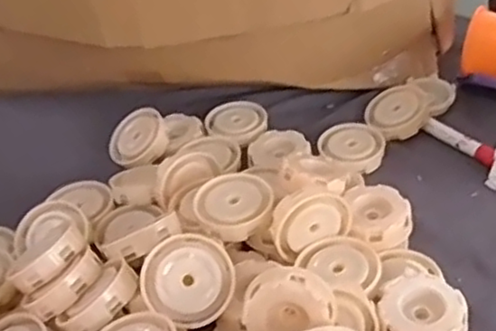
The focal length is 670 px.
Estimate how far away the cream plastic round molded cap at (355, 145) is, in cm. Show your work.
Endpoints: (320, 135), (381, 164)
Actual size: about 7.0 cm
Apparent size = sqrt((381 - 320)^2 + (164 - 135)^2) = 68 px
Distance from the camera = focal length * actual size / apparent size = 670 * 7.0 / 68 = 69.0 cm
